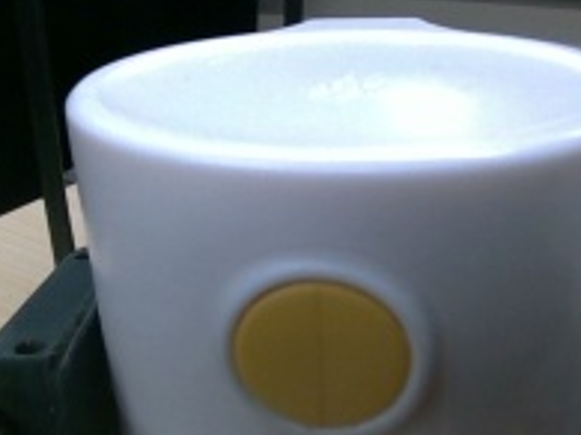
**Question:** In terms of distance from the camera, does the point at (7, 296) exceed the spot @ (359, 96)? Yes or no?
**Answer:** Yes.

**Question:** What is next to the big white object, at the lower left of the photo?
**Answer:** A dark part with a small hole in it is next to the white object at the lower left.

**Question:** depth of the point at (13, 409)
(in m) Reply in plain English.
**Answer:** Close to 0.063 m.

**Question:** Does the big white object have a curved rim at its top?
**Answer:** Yes, the white object has a curved rim at its top.

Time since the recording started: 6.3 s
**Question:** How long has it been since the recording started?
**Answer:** It has been 6.3 s since the recording started.

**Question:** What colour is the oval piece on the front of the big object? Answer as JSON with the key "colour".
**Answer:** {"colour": "yellow"}

